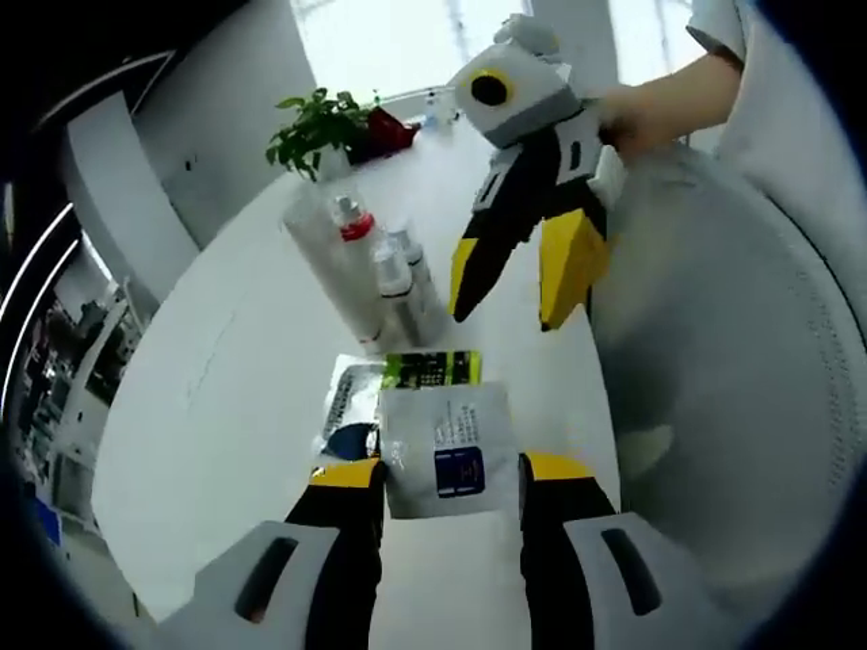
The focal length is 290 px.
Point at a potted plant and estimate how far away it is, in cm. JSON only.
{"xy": [312, 148], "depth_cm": 74.1}
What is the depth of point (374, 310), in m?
0.27
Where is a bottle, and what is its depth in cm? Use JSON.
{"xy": [398, 291], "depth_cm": 24.5}
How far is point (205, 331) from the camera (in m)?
0.45
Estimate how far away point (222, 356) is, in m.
0.38
